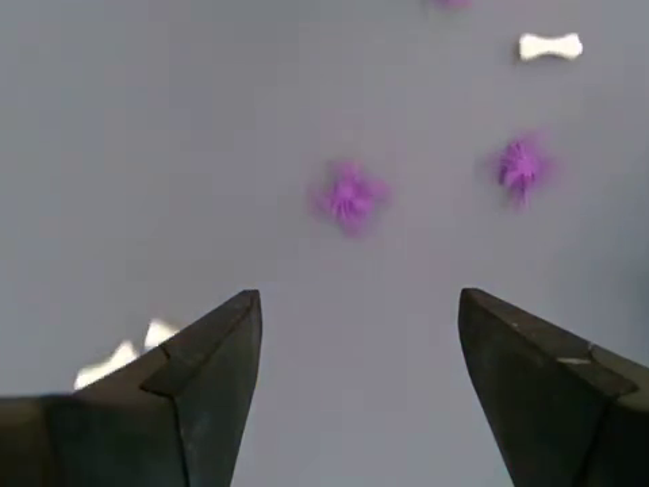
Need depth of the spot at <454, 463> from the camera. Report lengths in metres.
0.198m
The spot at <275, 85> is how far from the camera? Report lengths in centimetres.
17.3cm
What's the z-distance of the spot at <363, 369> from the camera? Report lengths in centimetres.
18.9cm
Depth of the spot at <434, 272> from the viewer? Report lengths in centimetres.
18.8cm
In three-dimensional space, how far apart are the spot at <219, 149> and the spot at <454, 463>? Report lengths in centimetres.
17.1cm
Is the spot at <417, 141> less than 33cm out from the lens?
yep
